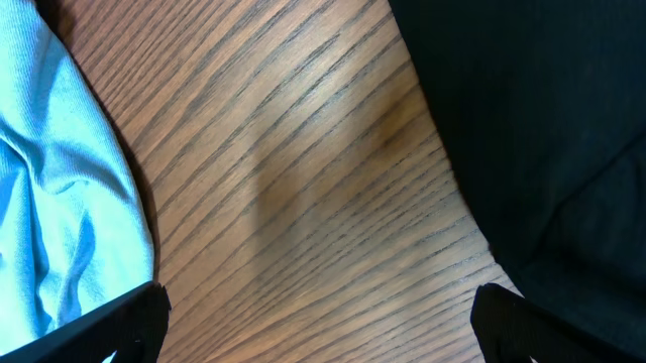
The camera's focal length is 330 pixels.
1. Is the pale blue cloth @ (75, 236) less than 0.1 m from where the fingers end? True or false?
False.
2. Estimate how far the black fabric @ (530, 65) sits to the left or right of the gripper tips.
From here, 3.2 in right.
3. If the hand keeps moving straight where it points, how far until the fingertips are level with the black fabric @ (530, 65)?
Close to 2.5 in.
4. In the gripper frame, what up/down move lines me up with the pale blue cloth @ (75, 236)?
Go 1.3 in down.
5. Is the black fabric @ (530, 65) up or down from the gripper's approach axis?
It's up in the gripper's frame.
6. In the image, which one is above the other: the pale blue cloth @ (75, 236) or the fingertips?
The pale blue cloth @ (75, 236) appears above the fingertips in the image.
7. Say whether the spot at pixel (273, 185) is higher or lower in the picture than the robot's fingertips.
The spot at pixel (273, 185) is higher in the picture.
